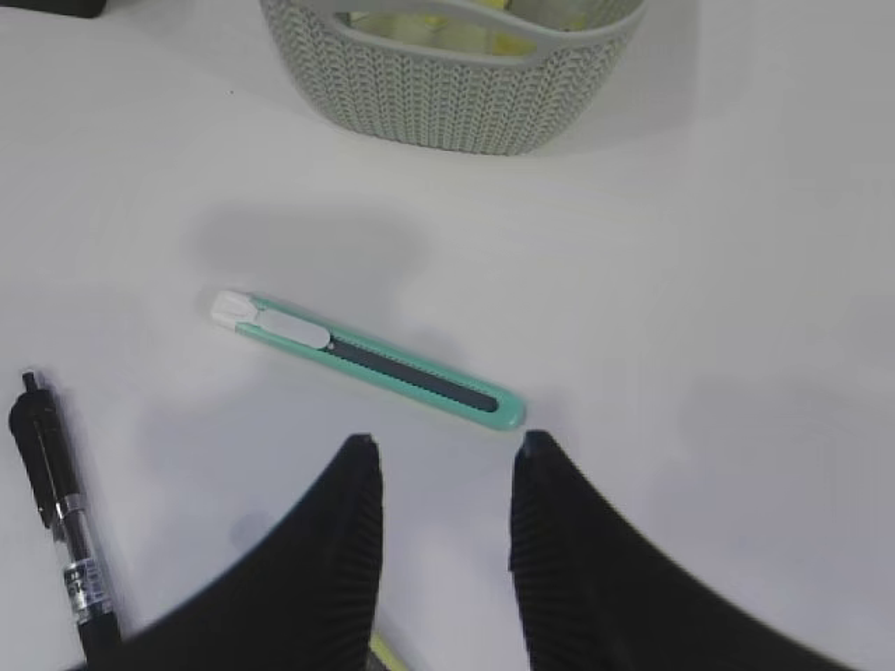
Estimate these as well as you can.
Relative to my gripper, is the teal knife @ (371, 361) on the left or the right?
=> Left.
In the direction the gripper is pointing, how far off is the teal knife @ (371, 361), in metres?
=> 0.137 m.
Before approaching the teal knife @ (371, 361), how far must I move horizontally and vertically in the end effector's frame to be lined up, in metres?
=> Left: 0.026 m, then down: 0.057 m.
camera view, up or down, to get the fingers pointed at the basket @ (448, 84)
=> Up.
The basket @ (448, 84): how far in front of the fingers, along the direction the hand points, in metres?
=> 0.167 m.
